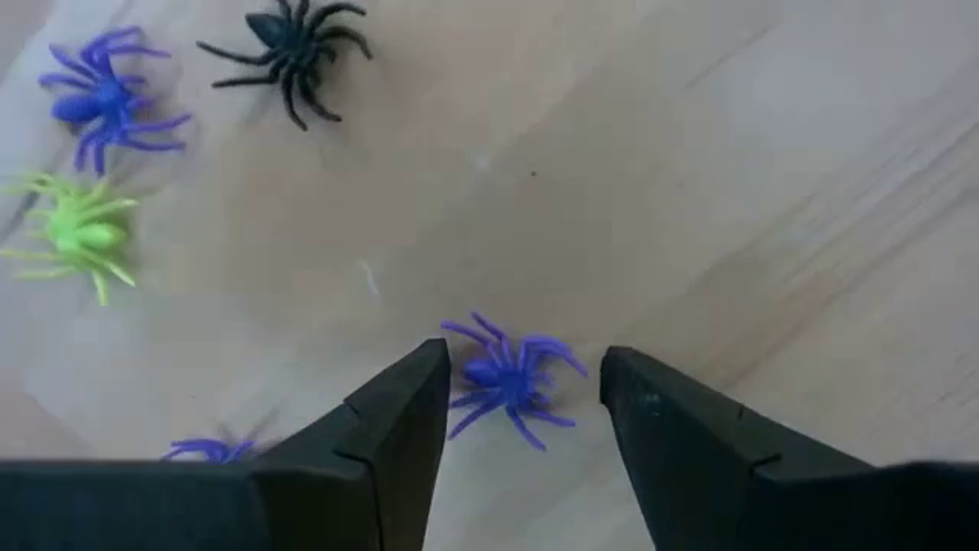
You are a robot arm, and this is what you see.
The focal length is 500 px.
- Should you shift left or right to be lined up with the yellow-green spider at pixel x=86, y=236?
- Left
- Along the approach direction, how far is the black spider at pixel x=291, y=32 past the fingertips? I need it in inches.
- 0.3 inches
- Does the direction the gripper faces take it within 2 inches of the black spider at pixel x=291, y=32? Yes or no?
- No
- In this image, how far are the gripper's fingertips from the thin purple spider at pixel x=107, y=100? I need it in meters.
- 0.106 meters
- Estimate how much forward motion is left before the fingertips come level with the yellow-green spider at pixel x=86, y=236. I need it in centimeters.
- 0.9 centimeters
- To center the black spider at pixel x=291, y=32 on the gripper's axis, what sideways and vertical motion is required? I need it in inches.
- Left: 1.9 inches, up: 2.7 inches
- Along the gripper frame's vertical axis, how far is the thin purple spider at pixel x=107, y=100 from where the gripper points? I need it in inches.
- Up: 2.2 inches
